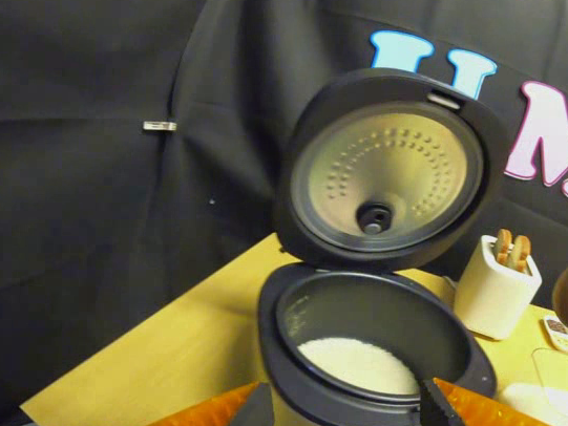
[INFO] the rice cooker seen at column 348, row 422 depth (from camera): 19 centimetres
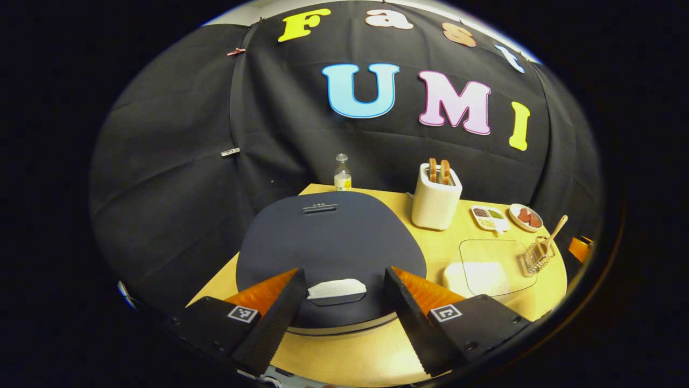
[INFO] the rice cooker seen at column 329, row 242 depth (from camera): 20 centimetres
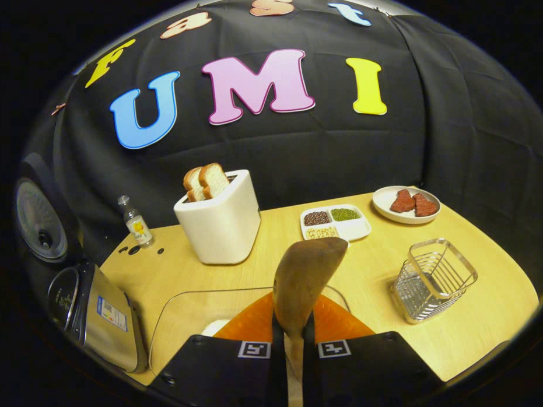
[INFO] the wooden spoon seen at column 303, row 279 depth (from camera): 8 centimetres
